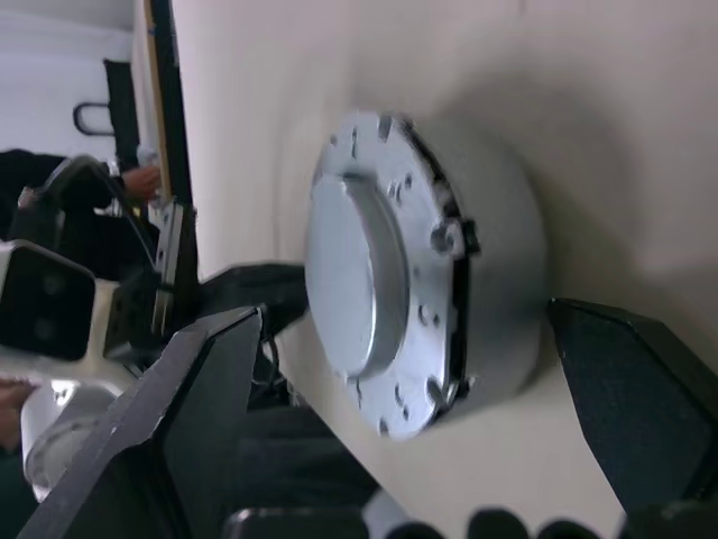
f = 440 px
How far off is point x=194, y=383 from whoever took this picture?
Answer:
about 2.6 inches
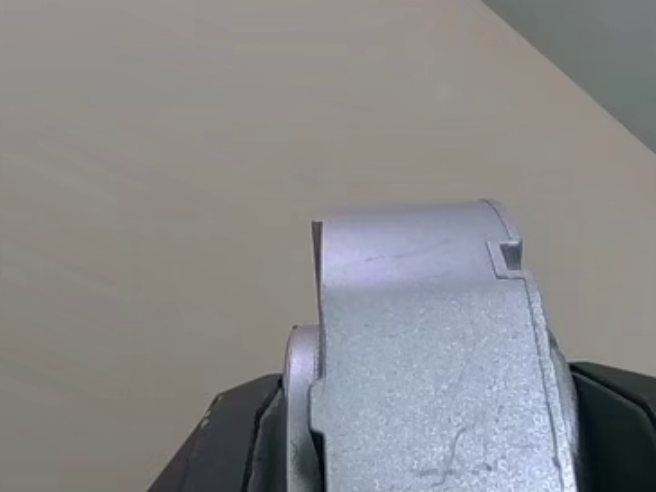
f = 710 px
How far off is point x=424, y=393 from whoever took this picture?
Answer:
about 3.3 inches
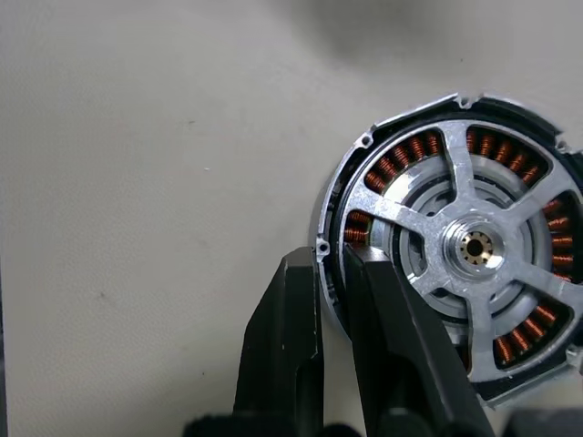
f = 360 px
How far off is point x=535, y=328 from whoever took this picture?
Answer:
about 4.5 inches
